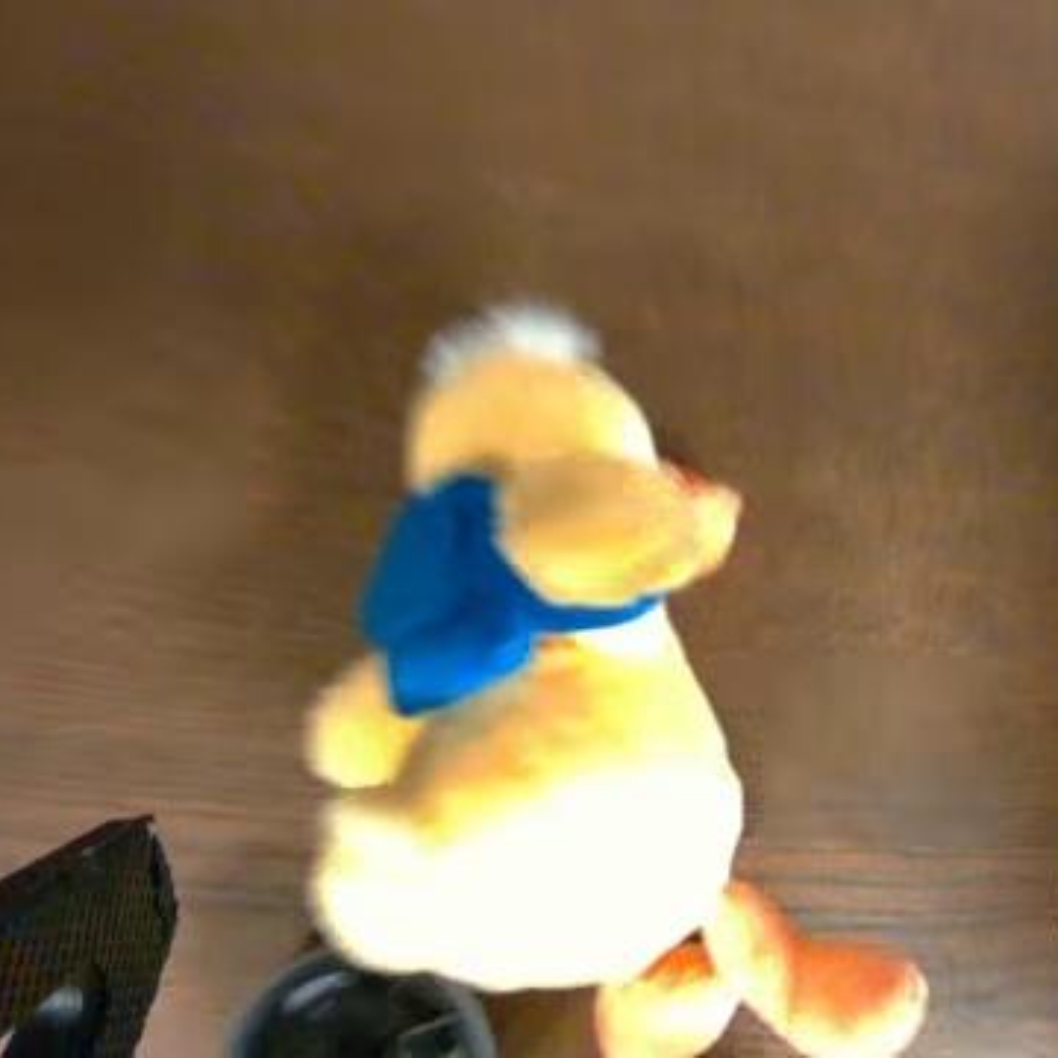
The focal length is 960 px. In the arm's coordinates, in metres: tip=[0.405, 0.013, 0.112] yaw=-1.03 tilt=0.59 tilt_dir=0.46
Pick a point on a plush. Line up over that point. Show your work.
Plush: at (515, 745)
Where the gripper would land: (598, 785)
Error right in the image ≈ -0.014 m
Error up in the image ≈ 0.006 m
Image right, in the arm's axes = (cos(yaw), sin(yaw)) = (cos(-1.03), sin(-1.03)) = (0.515, -0.857)
Image up, in the arm's axes = (-sin(yaw), cos(yaw)) = (0.857, 0.515)
Move = error right × image right + error up × image up = -0.014 × (0.515, -0.857) + 0.006 × (0.857, 0.515) = (-0.002, 0.015) m
New position = tip + move = (0.405, 0.013) + (-0.002, 0.015) = (0.403, 0.028) m
Distance to move = √((-0.002)² + 0.015²) = 0.015 m
Lined up already (within 0.02 m)? 0.015 < 0.02, so yes
